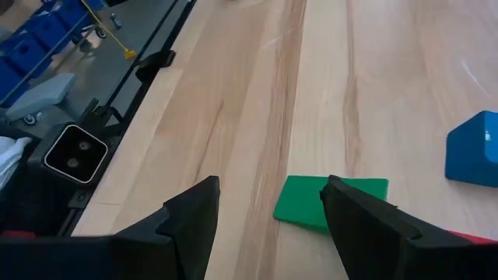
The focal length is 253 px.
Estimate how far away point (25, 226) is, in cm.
45.8
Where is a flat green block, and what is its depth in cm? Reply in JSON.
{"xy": [303, 200], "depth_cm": 14.9}
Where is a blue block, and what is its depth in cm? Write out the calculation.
Position in the image: (473, 148)
Opposite edges: (471, 118), (471, 183)
Apparent span = 183 - 118 = 65 px
True span ≈ 3.3 cm
Distance = focal length × true span / apparent span = 253 × 3.3 / 65 = 12.8 cm
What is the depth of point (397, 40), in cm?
20.1
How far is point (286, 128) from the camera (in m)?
0.193
